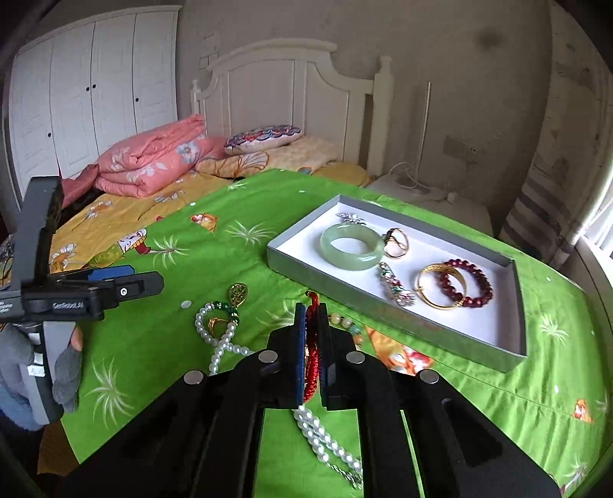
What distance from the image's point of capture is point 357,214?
349 millimetres

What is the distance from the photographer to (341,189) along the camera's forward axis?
0.448m

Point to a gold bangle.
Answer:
[441,285]

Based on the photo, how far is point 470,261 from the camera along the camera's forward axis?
10.88 inches

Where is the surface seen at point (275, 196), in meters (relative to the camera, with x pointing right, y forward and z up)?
(-0.059, 0.412, 0.101)

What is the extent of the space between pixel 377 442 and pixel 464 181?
1.100 metres

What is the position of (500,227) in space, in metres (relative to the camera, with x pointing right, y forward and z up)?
(0.875, 0.811, 0.118)

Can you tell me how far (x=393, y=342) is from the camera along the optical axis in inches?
7.49

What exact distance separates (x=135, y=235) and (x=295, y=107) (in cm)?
109.3

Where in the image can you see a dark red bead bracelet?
(466, 282)

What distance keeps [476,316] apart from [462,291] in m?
0.039

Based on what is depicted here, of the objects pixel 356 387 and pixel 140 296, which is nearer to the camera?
pixel 356 387

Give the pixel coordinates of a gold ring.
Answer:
(397, 242)

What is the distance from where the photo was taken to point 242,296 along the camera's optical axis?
0.227 metres

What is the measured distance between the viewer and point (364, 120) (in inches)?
37.04

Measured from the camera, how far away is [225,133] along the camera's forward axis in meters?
1.453

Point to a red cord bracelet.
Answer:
(311,364)

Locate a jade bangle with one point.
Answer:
(351,246)

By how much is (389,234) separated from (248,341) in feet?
0.664

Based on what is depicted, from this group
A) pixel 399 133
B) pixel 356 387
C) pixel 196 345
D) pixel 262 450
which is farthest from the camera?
pixel 399 133

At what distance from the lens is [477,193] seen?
82.4cm

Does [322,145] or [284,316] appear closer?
[284,316]

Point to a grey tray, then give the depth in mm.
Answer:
(399, 315), 188 mm
